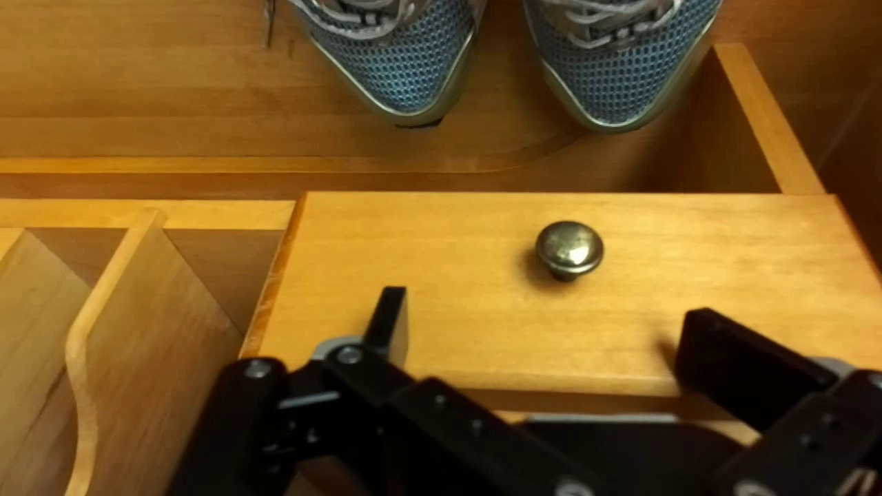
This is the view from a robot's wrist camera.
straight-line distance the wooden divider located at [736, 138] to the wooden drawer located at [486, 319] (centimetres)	18.5
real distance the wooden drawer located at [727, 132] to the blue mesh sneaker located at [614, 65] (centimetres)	7.2
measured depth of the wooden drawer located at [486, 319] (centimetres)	16.7
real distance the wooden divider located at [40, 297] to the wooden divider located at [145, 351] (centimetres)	7.3
